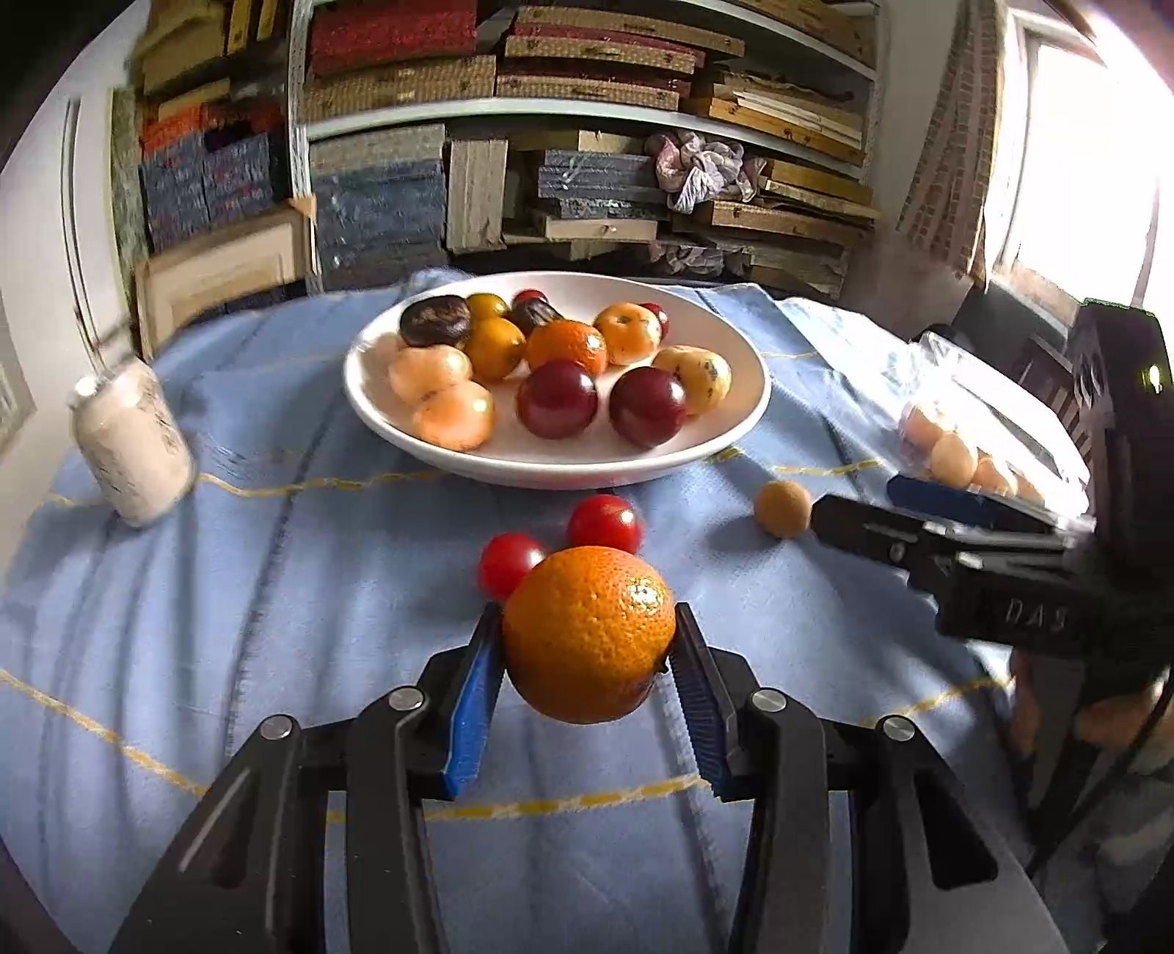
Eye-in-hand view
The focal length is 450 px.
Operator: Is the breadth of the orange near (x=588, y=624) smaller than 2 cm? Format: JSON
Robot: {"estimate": false}
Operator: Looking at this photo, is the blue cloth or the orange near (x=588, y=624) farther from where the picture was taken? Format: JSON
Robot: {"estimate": "blue cloth"}
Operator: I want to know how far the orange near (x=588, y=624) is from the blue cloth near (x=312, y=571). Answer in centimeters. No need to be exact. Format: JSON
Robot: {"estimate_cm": 14}
